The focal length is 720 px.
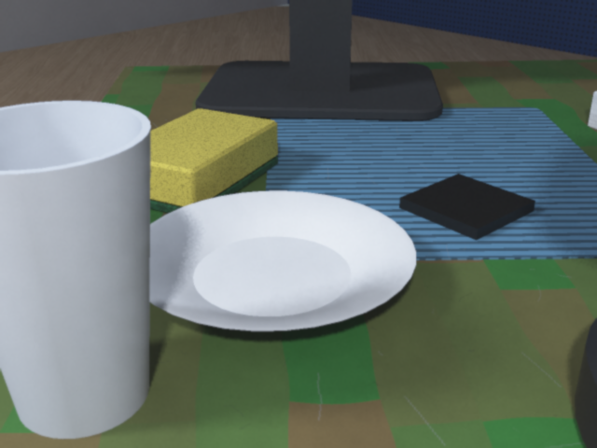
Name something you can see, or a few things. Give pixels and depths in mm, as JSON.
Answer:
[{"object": "tile", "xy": [467, 205], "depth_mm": 446}, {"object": "sponge", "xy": [208, 157], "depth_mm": 451}]

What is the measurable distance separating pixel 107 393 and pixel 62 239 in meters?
0.072

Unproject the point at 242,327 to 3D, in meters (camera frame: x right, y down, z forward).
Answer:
(-0.024, 0.044, 0.310)

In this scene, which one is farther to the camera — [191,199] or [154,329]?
[191,199]

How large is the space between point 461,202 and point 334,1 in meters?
0.264

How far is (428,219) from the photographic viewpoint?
0.444 m

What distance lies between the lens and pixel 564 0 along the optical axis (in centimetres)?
347.1

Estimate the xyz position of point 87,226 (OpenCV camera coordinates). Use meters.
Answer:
(-0.069, 0.001, 0.234)

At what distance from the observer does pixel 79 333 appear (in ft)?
0.831

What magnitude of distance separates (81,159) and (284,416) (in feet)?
0.432

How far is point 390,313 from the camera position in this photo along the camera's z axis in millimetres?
355

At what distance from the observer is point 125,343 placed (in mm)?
269

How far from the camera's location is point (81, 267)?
24.1 cm

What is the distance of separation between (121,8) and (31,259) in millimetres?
4040

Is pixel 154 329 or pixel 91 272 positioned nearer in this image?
pixel 91 272

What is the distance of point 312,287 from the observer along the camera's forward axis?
36.6 cm

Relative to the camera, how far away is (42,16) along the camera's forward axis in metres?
3.689

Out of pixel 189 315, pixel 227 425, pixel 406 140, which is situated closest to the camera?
pixel 227 425
